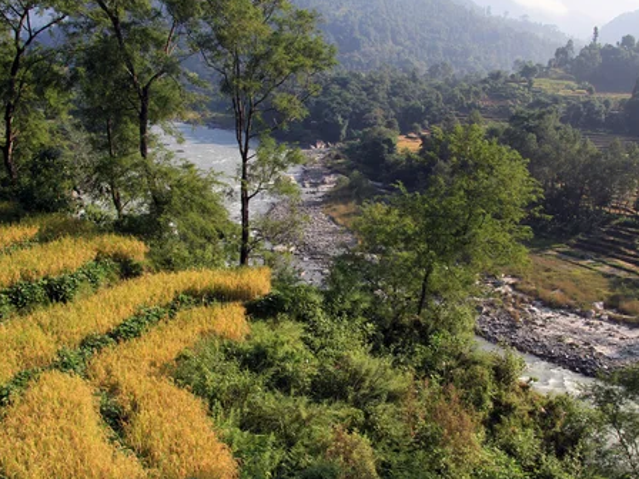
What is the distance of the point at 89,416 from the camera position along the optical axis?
6.19 m

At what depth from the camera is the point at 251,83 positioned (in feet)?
44.7

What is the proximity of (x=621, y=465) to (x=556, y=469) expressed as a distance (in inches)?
173

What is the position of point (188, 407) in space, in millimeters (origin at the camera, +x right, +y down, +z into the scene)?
(-1757, 2277, 6654)

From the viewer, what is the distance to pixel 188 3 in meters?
12.7

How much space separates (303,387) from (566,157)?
4274 centimetres

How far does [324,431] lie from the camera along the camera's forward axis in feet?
23.0

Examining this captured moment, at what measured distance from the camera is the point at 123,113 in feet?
47.2

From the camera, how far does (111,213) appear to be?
51.7 feet

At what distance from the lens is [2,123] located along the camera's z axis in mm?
18914

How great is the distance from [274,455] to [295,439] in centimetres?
60

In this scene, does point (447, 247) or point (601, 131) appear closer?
point (447, 247)

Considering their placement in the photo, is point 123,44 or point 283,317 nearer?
point 283,317

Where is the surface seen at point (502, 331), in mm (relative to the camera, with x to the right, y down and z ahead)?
(11192, 5613, 28440)

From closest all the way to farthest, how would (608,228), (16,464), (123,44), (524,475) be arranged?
1. (16,464)
2. (524,475)
3. (123,44)
4. (608,228)

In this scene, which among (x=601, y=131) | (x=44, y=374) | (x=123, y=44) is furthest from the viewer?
(x=601, y=131)

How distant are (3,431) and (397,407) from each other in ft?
19.8

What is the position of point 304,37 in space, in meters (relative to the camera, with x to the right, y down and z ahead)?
(-0.40, -5.75, 13.81)

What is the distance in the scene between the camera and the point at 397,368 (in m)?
10.5

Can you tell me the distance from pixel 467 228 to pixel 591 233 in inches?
1397

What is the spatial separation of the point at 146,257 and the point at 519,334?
23149mm

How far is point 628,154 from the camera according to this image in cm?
4046

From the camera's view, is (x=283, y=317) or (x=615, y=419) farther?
(x=615, y=419)
